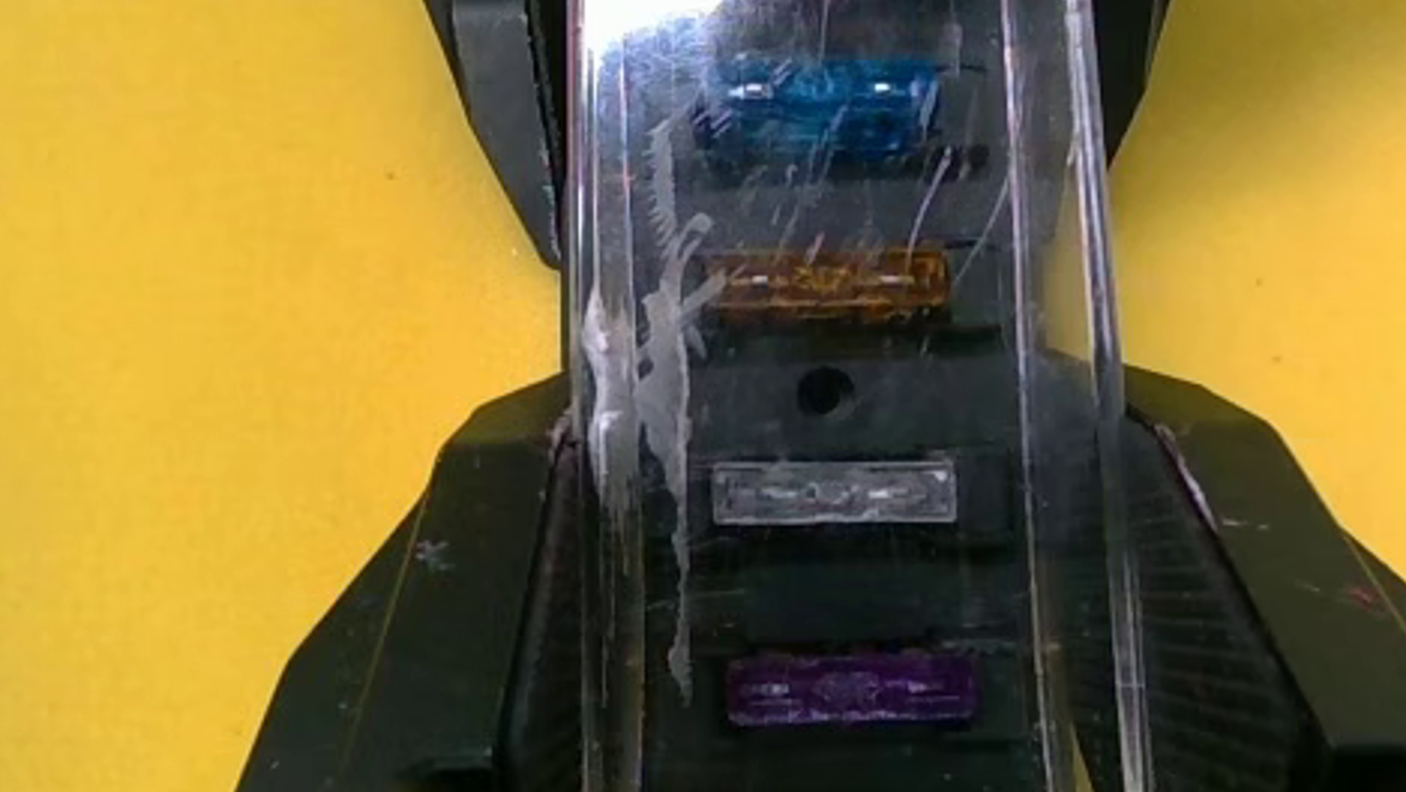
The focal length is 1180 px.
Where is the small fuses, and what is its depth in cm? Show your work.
Pixel: (834, 496)
Endpoints: (711, 495), (954, 492)
Size in pixels = √((954 - 711)² + (495 - 492)²) = 243 px
Real size ≈ 1.8 cm
Depth = focal length · real size / size in pixels = 1180 · 1.8 / 243 = 8.7 cm
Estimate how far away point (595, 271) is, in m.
0.09
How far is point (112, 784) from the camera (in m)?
0.12
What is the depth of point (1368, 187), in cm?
12.4
